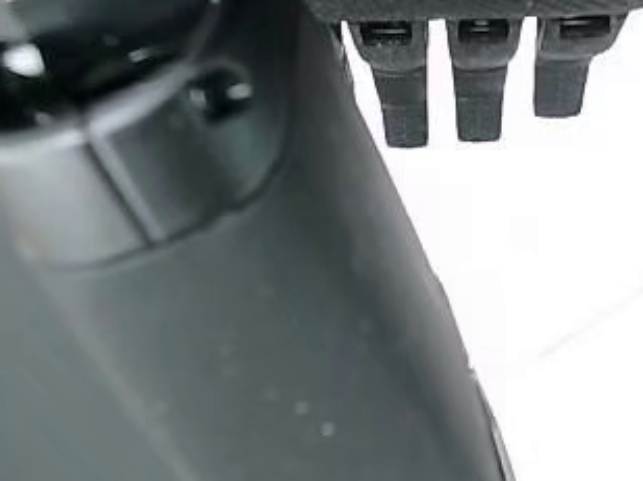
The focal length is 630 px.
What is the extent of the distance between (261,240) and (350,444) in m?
0.027

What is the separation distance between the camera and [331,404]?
0.223ft

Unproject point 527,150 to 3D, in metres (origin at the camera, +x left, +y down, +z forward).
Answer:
(-0.176, -0.076, 0.517)

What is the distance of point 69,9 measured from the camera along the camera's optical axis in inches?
2.23

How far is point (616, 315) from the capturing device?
0.470m

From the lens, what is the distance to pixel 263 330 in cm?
6.3

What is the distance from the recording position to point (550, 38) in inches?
4.56

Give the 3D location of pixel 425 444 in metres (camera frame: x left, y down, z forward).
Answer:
(-0.012, 0.024, 0.075)

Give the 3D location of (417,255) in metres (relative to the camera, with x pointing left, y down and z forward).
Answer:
(-0.011, 0.002, 0.074)

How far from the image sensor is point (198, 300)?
60 millimetres

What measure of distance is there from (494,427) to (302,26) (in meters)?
0.063

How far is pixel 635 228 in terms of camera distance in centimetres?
46.3

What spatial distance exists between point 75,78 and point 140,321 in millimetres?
22

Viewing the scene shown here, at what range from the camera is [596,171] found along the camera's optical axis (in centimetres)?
48.2

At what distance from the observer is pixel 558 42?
0.381ft

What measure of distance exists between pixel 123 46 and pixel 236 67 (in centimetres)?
1.1

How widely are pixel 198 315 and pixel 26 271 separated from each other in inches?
13.05
